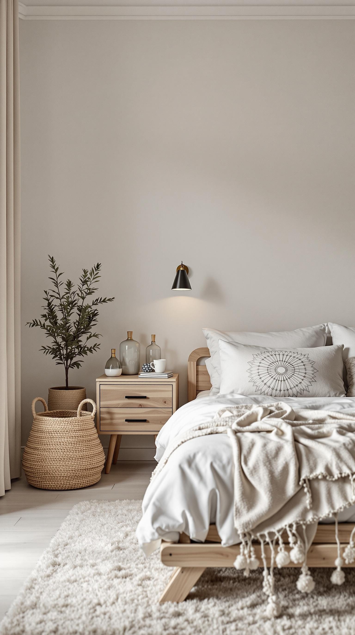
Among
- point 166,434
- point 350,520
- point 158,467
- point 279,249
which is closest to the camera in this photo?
point 350,520

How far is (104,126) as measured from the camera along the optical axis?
12.1 feet

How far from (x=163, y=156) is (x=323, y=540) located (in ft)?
9.17

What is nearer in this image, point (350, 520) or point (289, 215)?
point (350, 520)

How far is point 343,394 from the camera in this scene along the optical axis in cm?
296

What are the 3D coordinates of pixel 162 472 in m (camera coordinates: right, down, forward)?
(-0.05, 0.53, 1.78)

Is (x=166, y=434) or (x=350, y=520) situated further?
(x=166, y=434)

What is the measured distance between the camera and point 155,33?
3.67 m

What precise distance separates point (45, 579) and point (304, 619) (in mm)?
938

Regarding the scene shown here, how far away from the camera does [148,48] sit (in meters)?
3.66

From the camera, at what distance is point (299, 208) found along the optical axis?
3658 millimetres

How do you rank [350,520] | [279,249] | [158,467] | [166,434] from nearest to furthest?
[350,520], [158,467], [166,434], [279,249]

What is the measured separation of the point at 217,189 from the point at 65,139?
114cm

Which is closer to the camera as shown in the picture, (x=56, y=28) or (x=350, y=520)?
(x=350, y=520)

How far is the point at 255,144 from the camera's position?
3662 mm

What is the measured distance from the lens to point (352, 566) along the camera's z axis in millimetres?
1678

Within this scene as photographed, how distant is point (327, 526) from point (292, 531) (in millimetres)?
142

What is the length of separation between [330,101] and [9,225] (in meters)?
2.37

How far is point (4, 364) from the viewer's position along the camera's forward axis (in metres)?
2.96

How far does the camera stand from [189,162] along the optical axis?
367 centimetres

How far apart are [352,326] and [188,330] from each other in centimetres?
116

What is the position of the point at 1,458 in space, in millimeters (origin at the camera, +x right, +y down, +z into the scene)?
(-1000, 803, 2947)

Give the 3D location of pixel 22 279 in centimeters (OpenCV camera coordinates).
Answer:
(-111, -27, 370)
